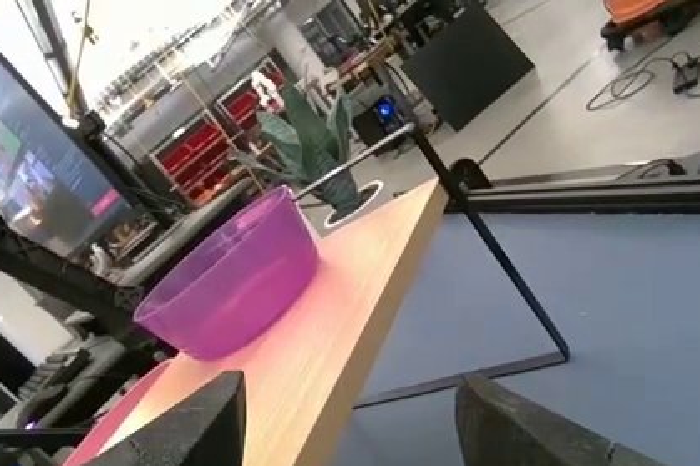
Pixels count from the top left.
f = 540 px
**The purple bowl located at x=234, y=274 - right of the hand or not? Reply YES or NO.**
NO.

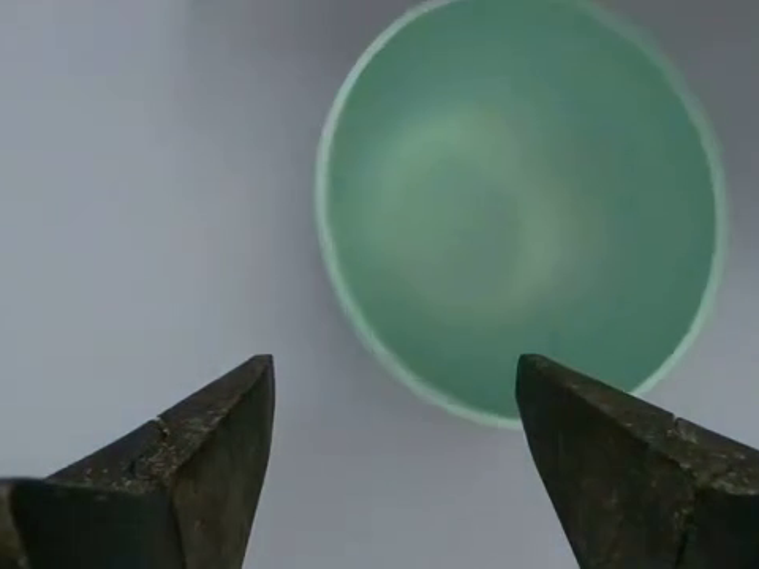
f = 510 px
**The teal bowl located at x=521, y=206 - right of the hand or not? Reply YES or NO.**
YES.

